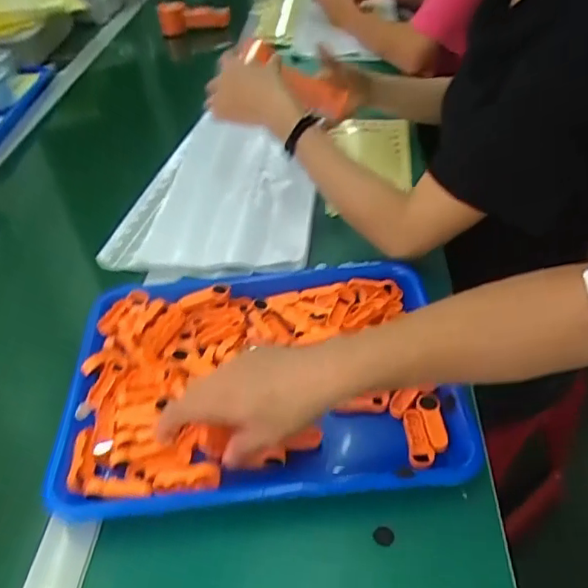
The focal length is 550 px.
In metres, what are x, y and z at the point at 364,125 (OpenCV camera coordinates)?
(0.112, -0.266, 0.870)

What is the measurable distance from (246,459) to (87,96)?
914 mm

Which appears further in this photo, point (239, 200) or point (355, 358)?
point (239, 200)

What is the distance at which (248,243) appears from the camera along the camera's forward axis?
800 mm

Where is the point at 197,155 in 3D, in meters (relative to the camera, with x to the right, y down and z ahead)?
(-0.132, -0.188, 0.748)

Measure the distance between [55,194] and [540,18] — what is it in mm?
1069

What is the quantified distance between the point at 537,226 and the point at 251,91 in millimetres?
446

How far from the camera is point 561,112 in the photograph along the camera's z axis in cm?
68.2

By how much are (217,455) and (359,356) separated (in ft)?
0.545

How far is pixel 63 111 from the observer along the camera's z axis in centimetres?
108.9

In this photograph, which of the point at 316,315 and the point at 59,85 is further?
the point at 59,85

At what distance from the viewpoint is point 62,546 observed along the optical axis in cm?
37.9

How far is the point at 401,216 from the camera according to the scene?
0.624 metres

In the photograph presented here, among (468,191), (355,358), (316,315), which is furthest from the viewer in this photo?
(468,191)

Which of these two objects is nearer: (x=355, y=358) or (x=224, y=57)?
(x=355, y=358)

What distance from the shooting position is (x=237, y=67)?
1.790 ft

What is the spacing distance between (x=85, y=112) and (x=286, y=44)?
438mm

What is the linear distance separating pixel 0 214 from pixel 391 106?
2.061ft

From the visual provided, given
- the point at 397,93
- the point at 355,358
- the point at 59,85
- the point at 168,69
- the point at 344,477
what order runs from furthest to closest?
the point at 168,69
the point at 59,85
the point at 397,93
the point at 344,477
the point at 355,358

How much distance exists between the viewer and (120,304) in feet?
1.788

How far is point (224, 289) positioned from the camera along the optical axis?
54.9cm

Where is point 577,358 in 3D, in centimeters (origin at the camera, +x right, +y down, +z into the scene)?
(19.5, 4.5, 37.8)

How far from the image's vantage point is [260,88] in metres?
0.577
